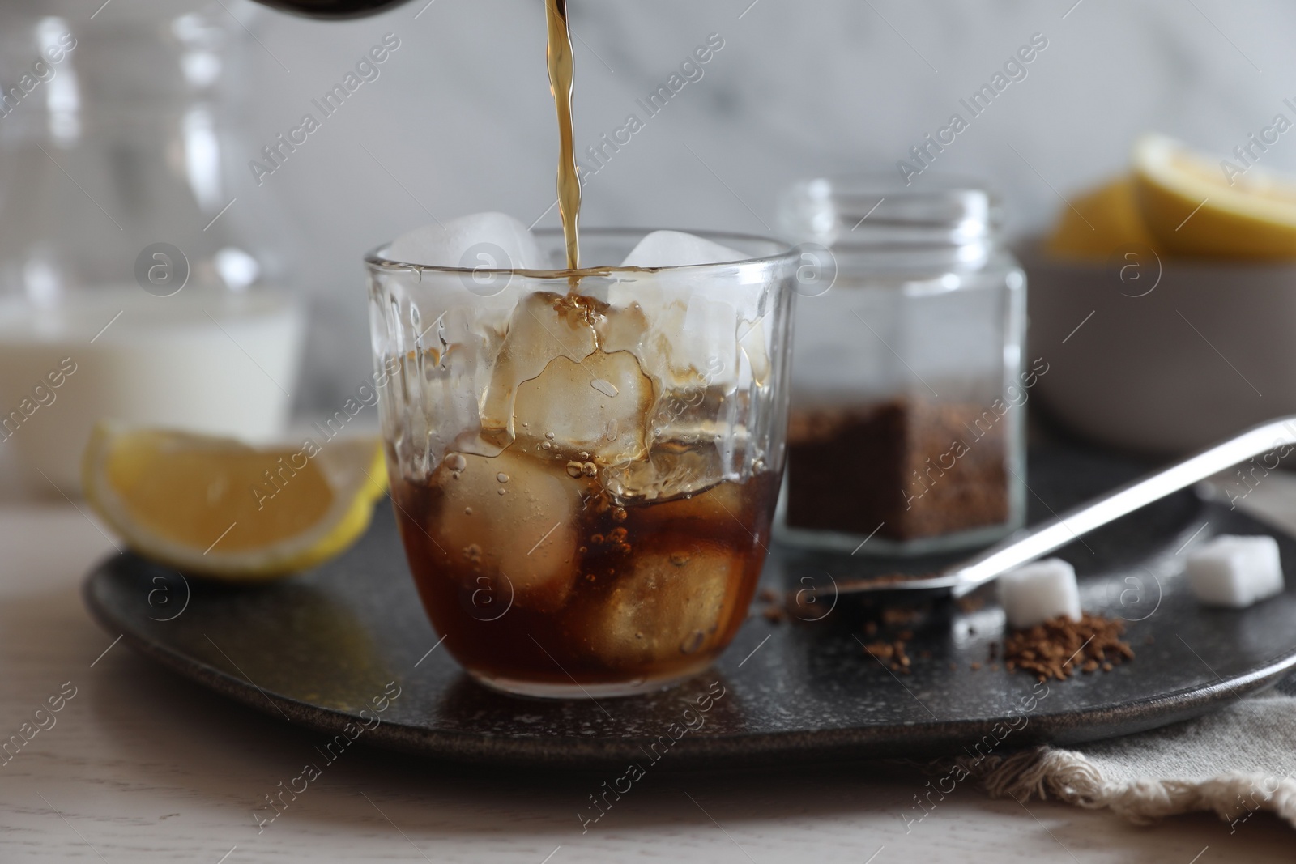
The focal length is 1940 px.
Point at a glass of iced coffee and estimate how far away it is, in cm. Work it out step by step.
Position in the image: (585, 455)
Endpoints: (573, 695), (596, 233)
Apparent span = √((596 - 573)² + (695 - 233)²) = 463 px
True span ≈ 8.7 cm
Depth = focal length · true span / apparent span = 1940 · 8.7 / 463 = 36.5 cm
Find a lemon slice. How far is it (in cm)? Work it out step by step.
Position in the image: (232, 499)
Endpoints: (84, 488), (373, 507)
Apparent span = √((373 - 84)² + (507 - 488)²) = 290 px
True span ≈ 6.8 cm
Depth = focal length · true span / apparent span = 1940 · 6.8 / 290 = 45.5 cm
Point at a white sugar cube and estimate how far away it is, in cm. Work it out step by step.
Position in the image: (1235, 570)
Endpoints: (1189, 576), (1282, 565)
Apparent span = √((1282 - 1189)² + (576 - 565)²) = 94 px
True span ≈ 2.0 cm
Depth = focal length · true span / apparent span = 1940 · 2.0 / 94 = 41.3 cm
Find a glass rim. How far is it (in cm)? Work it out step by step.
Position in the image: (606, 271)
Endpoints: (368, 263), (796, 248)
Apparent span = √((796 - 368)² + (263 - 248)²) = 428 px
True span ≈ 8.2 cm
Depth = focal length · true span / apparent span = 1940 · 8.2 / 428 = 37.2 cm
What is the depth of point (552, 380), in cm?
35.6
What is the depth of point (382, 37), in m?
0.61
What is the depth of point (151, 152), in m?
0.58
